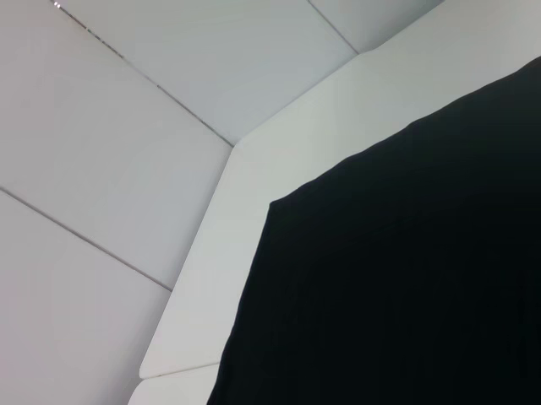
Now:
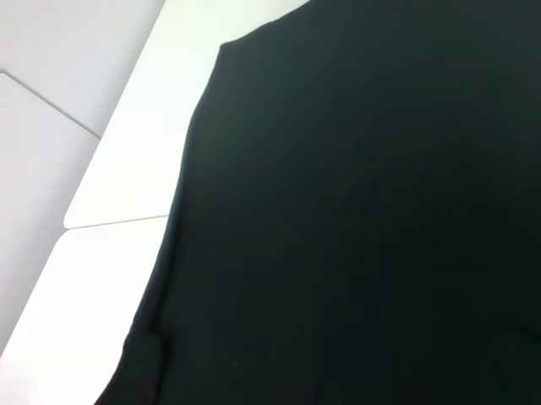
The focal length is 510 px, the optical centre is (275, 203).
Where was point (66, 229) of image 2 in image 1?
[140, 379]
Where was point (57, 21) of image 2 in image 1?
[136, 194]
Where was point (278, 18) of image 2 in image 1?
[318, 174]
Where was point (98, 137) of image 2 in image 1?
[169, 289]
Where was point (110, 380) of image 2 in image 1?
out of view
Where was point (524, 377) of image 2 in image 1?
out of view
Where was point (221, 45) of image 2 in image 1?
[271, 204]
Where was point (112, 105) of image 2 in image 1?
[182, 259]
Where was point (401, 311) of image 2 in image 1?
out of view
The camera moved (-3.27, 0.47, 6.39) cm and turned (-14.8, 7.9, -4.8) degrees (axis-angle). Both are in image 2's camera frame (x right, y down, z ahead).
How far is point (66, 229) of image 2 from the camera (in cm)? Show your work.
Same point in image 1: (140, 379)
Lens distortion: small
With the camera's turn undone = (140, 379) rotated by (14.8, -7.9, 4.8) degrees = (61, 231)
Parallax in x = 61 - 66 = -5 px, too small to triangulate
Depth by eye: about 81.5 cm
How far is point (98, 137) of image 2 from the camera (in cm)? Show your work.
Same point in image 1: (169, 289)
Lens distortion: small
With the camera's turn undone = (169, 289) rotated by (14.8, -7.9, 4.8) degrees = (92, 145)
Parallax in y = 145 - 137 = 8 px, too small to triangulate
Depth by eye: about 88.4 cm
